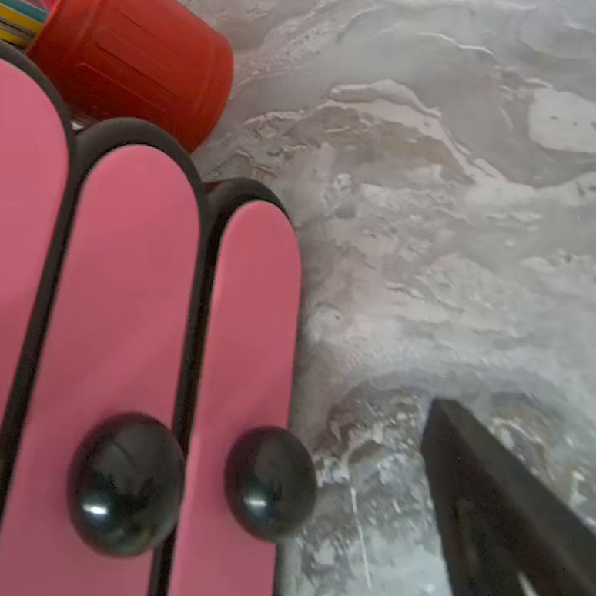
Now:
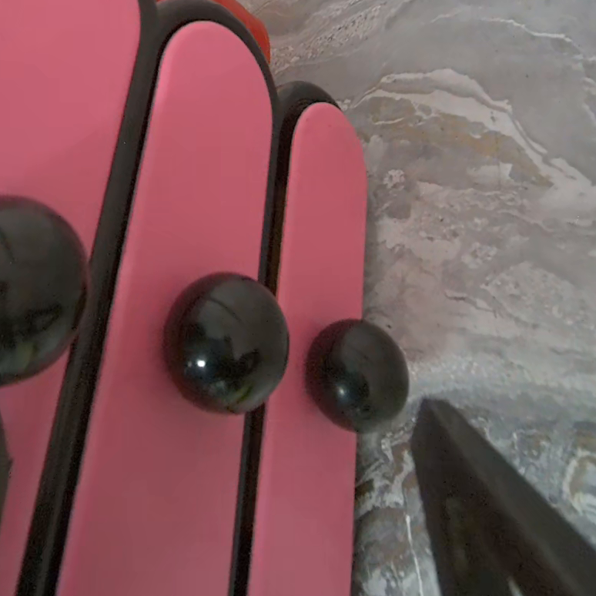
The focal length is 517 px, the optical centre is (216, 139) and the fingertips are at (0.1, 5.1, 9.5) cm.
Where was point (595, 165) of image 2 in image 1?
[510, 164]
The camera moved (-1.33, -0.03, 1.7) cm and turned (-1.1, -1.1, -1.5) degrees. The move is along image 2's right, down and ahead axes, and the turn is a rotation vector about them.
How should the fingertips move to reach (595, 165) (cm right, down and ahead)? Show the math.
Same point in image 1: (510, 164)
Lens distortion: small
Without the rotation = (510, 164) rotated by (1.1, 1.1, 1.5) degrees = (522, 162)
Shift in x = 522 - 595 = -73 px
Pixels from centre = 522 - 216 = 306 px
Depth = (focal length · move right - pixels from centre · move ahead) / shift = (517 · (-1.33) - 306 · 1.7) / (-73) = (-687.61 - 520.2) / (-73) = -1207.81 / (-73) = 16.5 cm
Right of the camera = (x - centre x) · depth / focal length = (595 - 216) · 16.5 / 517 = 12.1 cm
Down from the camera = (y - centre y) · depth / focal length = (165 - 139) · 16.5 / 517 = 0.8 cm
Offset = (right, down, depth) - fingertips = (12.1, 0.8, 16.5) - (0.1, 5.1, 9.5) = (12.0, -4.3, 7.0) cm
Would the fingertips close on that exact spot? no
